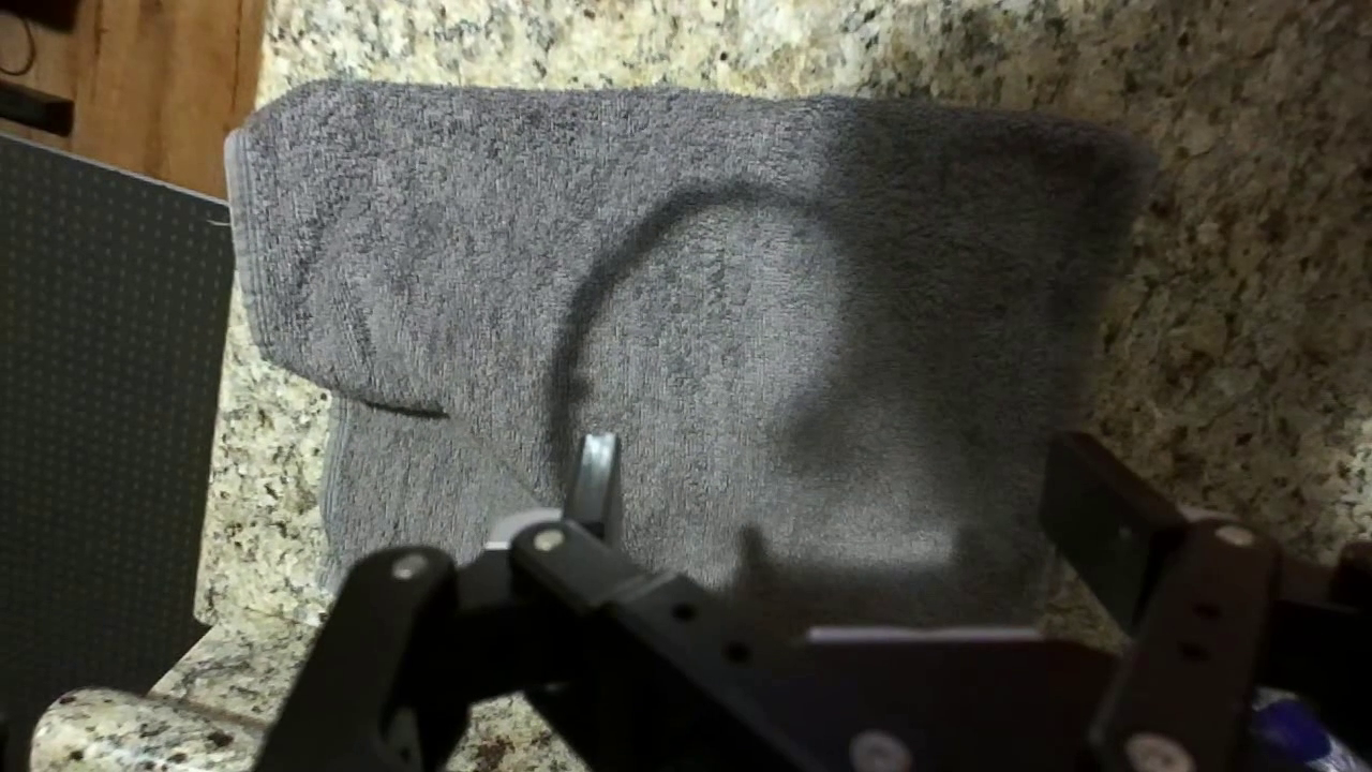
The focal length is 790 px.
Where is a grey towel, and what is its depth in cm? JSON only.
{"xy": [483, 236], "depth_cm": 37.8}
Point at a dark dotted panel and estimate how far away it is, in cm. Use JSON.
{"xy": [97, 429], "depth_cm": 134.3}
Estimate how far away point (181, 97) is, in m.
1.198
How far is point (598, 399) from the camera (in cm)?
39.1
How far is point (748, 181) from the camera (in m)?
0.367
